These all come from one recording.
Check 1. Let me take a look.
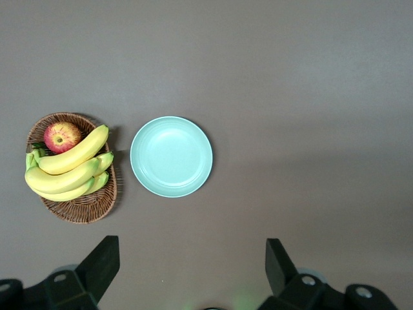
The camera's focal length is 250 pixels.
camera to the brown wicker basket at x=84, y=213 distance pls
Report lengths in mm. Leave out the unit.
641
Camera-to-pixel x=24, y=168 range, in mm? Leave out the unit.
642
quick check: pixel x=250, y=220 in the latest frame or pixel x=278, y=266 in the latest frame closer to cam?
pixel x=278, y=266 in the latest frame
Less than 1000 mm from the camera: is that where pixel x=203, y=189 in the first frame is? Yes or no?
Yes
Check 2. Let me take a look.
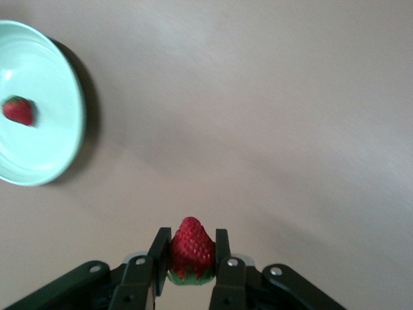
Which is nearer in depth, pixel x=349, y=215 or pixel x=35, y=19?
pixel x=349, y=215
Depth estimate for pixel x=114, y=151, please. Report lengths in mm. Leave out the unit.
311
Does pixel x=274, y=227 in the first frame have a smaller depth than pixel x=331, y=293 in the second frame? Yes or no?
No
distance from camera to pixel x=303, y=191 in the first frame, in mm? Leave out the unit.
631
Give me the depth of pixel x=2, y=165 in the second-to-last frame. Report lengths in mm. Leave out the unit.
640
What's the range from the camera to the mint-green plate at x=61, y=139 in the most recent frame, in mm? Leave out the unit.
319
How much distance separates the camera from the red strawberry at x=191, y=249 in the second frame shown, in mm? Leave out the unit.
136
